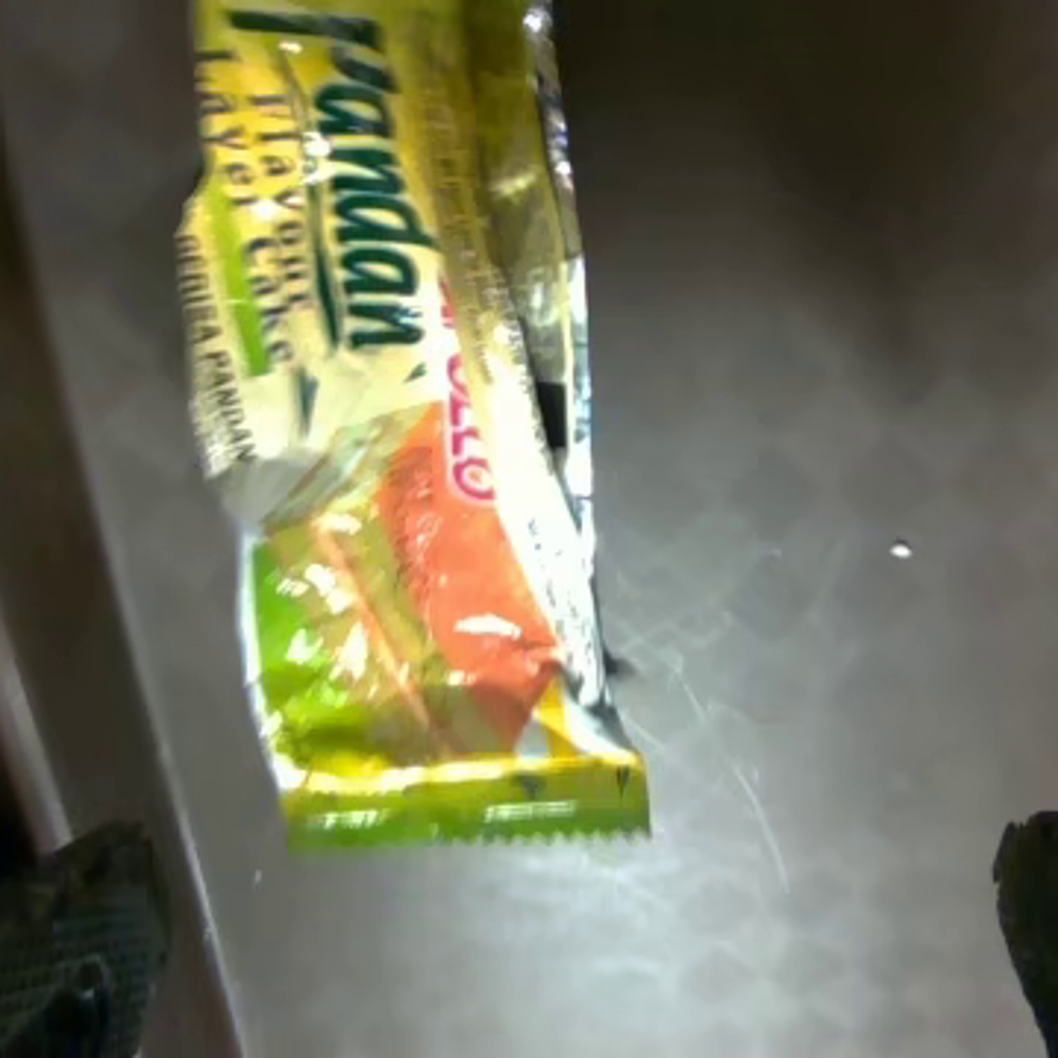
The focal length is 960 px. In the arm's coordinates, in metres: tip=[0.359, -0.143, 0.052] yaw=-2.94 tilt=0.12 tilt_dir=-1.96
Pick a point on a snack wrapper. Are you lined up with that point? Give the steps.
Snack wrapper: pixel (377, 236)
Going straight down, the gripper lands at: (548, 643)
Error right in the picture ~ -0.021 m
Error up in the picture ~ 0.058 m
Picture right, in the arm's axes = (cos(yaw), sin(yaw)) = (cos(-2.94), sin(-2.94)) = (-0.980, -0.200)
Picture up, in the arm's axes = (-sin(yaw), cos(yaw)) = (0.200, -0.980)
Move = error right * picture right + error up * picture up = -0.021 * (-0.980, -0.200) + 0.058 * (0.200, -0.980) = (0.032, -0.053) m
Target = tip + move = (0.359, -0.143) + (0.032, -0.053) = (0.391, -0.196) m
Length of the move = sqrt(0.032**2 + (-0.053)**2) = 0.062 m
Lined up (within 0.02 m)? 0.062 >= 0.02, so no
